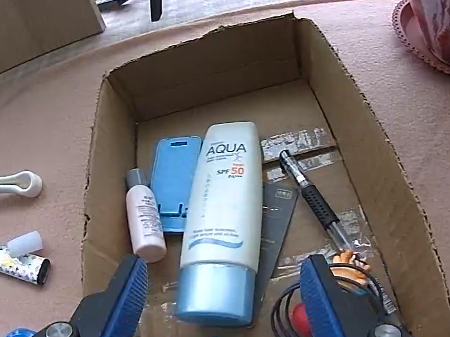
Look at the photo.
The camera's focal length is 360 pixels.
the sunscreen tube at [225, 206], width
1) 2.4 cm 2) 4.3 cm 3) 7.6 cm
2

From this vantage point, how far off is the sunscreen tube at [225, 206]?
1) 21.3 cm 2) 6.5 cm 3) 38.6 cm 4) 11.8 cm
1

